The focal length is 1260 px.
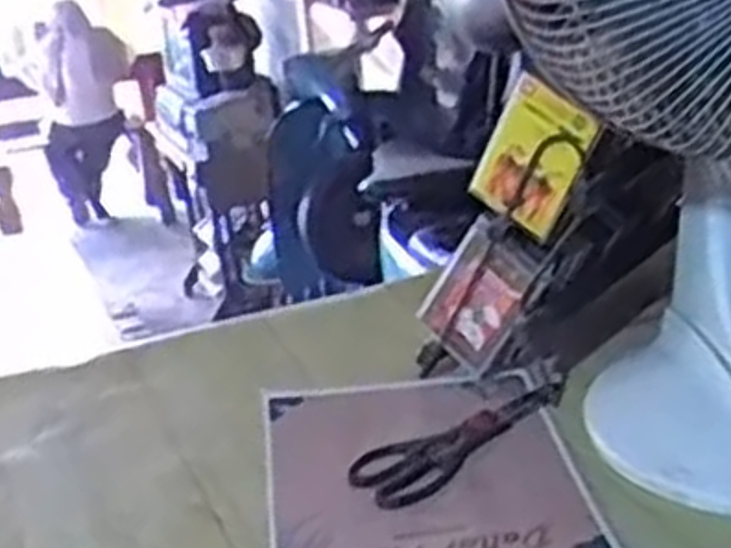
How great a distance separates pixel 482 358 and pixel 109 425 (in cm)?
29.9

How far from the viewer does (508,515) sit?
32.26 inches

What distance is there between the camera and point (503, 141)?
0.887 m

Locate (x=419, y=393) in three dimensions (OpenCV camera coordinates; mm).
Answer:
(43, 94, 991)

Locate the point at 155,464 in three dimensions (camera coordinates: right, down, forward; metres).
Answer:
(-0.154, 0.140, 0.928)

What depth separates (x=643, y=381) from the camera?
0.930m

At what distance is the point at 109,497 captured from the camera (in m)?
0.885

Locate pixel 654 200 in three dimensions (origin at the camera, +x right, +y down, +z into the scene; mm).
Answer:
(237, -61, 1034)

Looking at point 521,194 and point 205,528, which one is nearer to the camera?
point 205,528

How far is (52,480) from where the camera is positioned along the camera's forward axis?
91.8 cm

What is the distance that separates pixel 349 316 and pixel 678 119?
1.450ft

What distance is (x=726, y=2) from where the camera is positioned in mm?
706

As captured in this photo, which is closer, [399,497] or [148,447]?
[399,497]

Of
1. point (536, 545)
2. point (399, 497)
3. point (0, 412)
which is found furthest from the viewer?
point (0, 412)

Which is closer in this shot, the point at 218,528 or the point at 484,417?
the point at 218,528

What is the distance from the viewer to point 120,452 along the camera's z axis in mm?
951

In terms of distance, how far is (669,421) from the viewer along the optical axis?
0.870 metres

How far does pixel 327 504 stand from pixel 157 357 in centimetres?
35.5

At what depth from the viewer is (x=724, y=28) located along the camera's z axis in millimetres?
726

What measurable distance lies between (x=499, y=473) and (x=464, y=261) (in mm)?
180

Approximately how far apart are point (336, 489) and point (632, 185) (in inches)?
13.73

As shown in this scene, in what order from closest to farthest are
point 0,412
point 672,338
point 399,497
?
point 399,497, point 672,338, point 0,412

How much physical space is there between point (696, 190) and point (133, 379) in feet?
1.635
